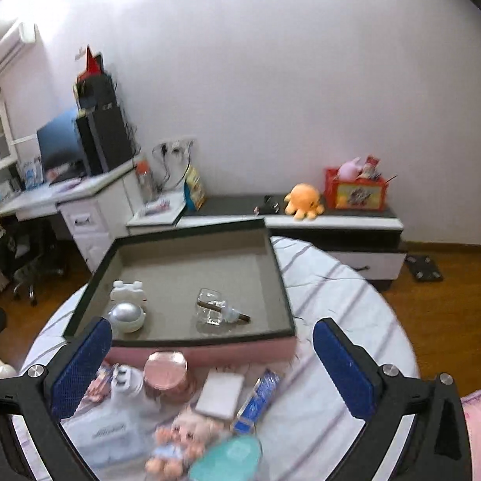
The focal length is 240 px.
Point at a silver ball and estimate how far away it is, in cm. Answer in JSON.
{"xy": [126, 316], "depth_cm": 29.2}
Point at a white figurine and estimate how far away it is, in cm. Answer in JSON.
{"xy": [127, 291], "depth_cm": 31.2}
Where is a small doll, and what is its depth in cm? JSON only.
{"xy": [176, 437], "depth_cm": 16.9}
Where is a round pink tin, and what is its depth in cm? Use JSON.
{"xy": [167, 375], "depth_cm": 21.2}
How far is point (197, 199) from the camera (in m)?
1.371
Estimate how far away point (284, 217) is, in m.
1.127
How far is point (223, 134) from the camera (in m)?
1.263
